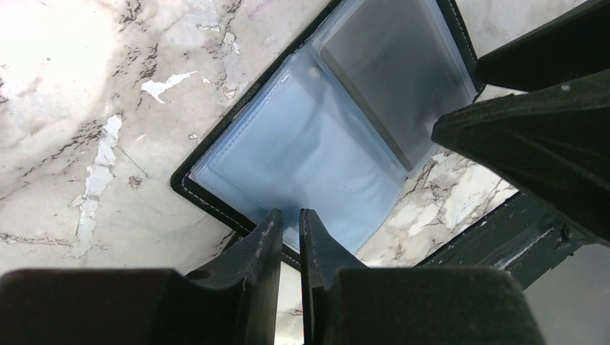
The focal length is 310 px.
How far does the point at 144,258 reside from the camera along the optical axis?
138mm

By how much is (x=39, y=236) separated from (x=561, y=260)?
0.429m

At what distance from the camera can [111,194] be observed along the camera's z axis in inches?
4.87

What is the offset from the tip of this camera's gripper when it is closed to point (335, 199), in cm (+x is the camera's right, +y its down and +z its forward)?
(2.1, -0.7, 0.9)

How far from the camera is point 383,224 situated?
0.197 m

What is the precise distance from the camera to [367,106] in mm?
147

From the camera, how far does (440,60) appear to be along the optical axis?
6.24 inches

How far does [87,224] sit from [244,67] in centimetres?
9.0

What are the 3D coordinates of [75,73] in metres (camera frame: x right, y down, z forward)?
(-0.080, -0.035, 0.106)

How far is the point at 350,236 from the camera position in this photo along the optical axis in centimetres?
17.0

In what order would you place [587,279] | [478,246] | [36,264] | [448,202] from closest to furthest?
[36,264] < [448,202] < [478,246] < [587,279]

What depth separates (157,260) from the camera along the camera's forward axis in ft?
0.464

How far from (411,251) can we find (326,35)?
0.513 feet

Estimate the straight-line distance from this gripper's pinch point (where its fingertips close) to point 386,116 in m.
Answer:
0.067

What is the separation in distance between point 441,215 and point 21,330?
22.5 centimetres

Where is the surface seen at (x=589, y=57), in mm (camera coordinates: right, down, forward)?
(123, -52, 135)

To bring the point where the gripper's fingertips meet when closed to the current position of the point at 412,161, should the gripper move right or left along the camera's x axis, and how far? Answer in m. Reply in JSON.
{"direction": "right", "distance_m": 0.065}

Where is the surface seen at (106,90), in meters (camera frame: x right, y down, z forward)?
(-0.073, -0.031, 0.112)

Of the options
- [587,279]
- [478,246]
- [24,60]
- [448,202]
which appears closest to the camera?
[24,60]

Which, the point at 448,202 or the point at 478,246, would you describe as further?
the point at 478,246

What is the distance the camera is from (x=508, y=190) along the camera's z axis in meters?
0.245

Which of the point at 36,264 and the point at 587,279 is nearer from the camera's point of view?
the point at 36,264

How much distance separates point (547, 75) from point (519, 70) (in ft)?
0.040

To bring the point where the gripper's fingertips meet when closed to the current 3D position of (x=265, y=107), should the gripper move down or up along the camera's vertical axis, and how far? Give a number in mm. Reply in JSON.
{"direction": "up", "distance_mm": 48}

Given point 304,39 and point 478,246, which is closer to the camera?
point 304,39

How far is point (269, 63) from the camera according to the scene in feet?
0.437

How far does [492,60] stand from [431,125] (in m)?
0.044
